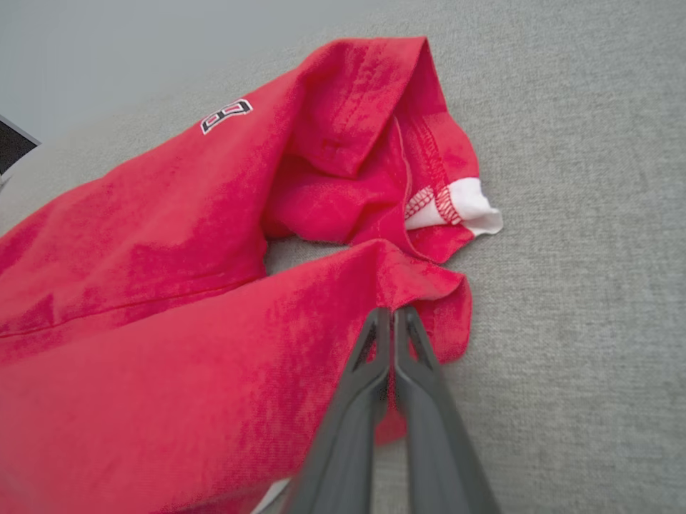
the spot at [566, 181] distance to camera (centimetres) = 12.2
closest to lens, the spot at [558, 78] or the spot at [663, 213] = spot at [663, 213]
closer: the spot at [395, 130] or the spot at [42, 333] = spot at [395, 130]
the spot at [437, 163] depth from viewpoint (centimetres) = 12.8
